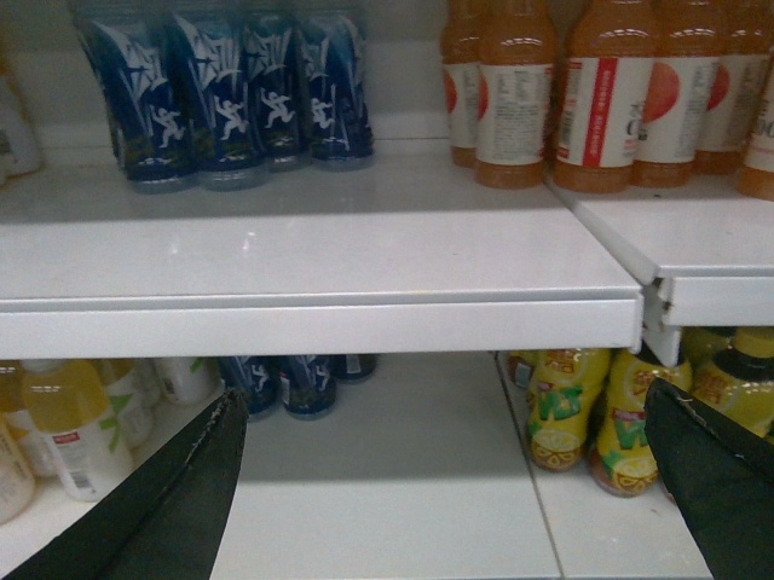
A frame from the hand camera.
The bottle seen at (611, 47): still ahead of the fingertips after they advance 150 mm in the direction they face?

Yes

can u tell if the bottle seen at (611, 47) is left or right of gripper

right

